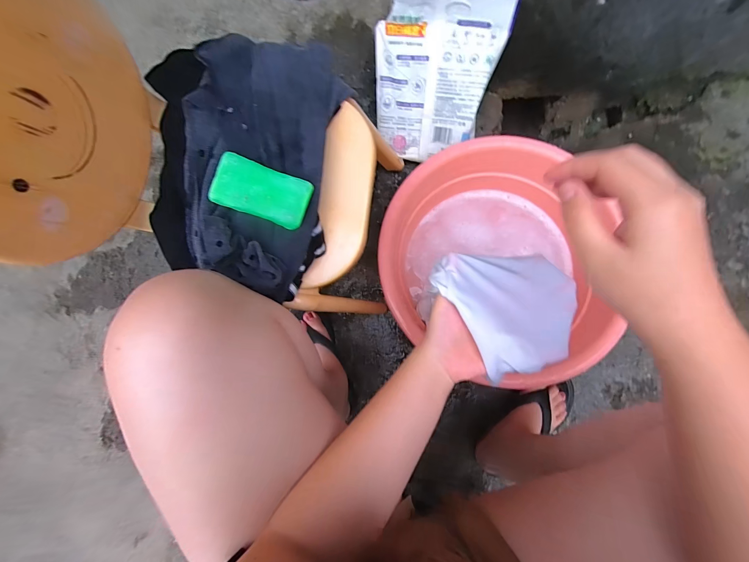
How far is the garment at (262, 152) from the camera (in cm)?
39.0
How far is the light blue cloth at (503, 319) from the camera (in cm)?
32.9
